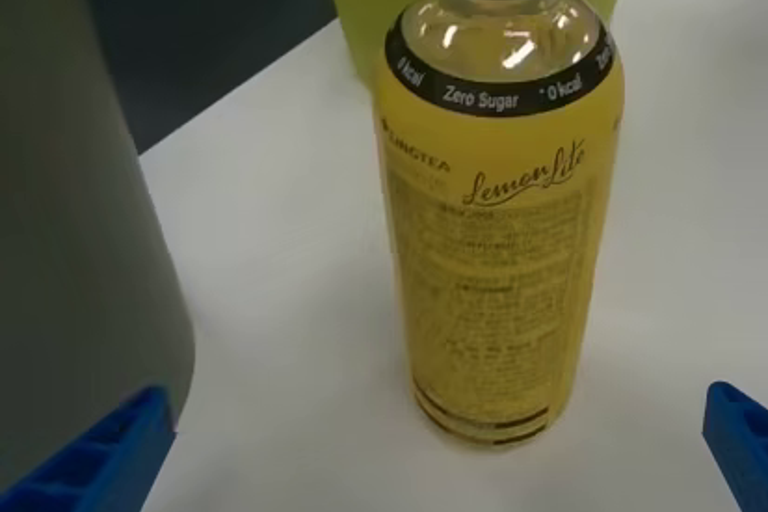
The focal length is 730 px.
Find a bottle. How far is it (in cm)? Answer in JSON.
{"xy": [497, 121], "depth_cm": 15.7}
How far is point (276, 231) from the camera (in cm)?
35.2
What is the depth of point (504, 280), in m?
0.193
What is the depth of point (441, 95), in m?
0.158
